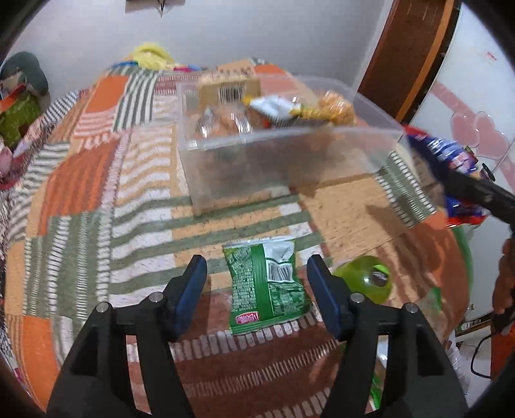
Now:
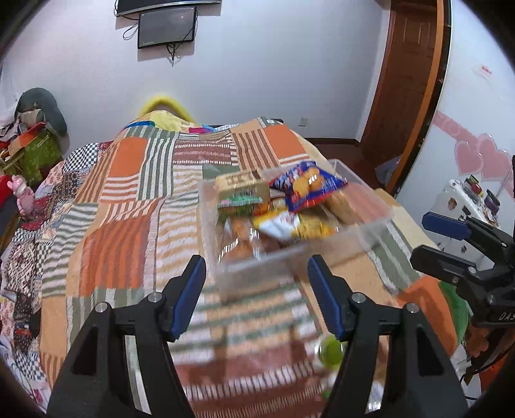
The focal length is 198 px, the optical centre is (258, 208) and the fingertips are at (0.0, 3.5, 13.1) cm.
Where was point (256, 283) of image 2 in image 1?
[241, 191]
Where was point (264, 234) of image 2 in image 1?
[255, 111]
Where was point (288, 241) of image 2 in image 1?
[286, 122]
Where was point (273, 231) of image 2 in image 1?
[267, 109]
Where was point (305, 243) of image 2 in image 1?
[308, 127]
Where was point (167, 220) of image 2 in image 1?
[140, 137]
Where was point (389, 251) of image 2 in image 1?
[397, 180]
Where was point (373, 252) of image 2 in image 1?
[380, 176]
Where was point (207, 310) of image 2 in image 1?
[172, 228]
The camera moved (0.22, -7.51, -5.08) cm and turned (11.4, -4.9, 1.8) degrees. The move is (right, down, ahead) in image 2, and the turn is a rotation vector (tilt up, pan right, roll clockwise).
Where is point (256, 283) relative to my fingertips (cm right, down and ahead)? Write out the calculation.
Match in image 1: (241, 191)
Lens distortion: too large to triangulate
Estimated depth ≈ 22.8 cm
Right of the camera ≈ -0.2 cm
Down from the camera ≈ 9.1 cm
Offset = (right, down, depth) - fingertips = (-0.2, 9.1, 22.8) - (0.0, 3.5, 13.1) = (-0.2, 5.6, 9.7) cm
Between the fingers? no
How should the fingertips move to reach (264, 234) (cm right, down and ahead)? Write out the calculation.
Match in image 1: (255, 111)
Lens distortion: small
With the camera's turn undone = (255, 111) rotated by (-11.4, 4.9, -1.8) degrees = (269, 156)
Disparity in y = 156 - 234 = -78 px
Pixels from centre = 156 - 208 = -52 px
Depth = (focal length * move down - pixels from centre * move ahead) / disparity = (198 * (-7.51) - (-52) * (-5.08)) / (-78) = (-1486.98 - 264.16) / (-78) = -1751.14 / (-78) = 22.5 cm
Right of the camera = (x - centre x) * depth / focal length = (264 - 258) * 22.5 / 198 = 0.7 cm
Down from the camera = (y - centre y) * depth / focal length = (234 - 208) * 22.5 / 198 = 3.0 cm
Offset = (right, down, depth) - fingertips = (0.7, 3.0, 22.5) - (0.0, 3.5, 13.1) = (0.7, -0.5, 9.4) cm
Between the fingers? no
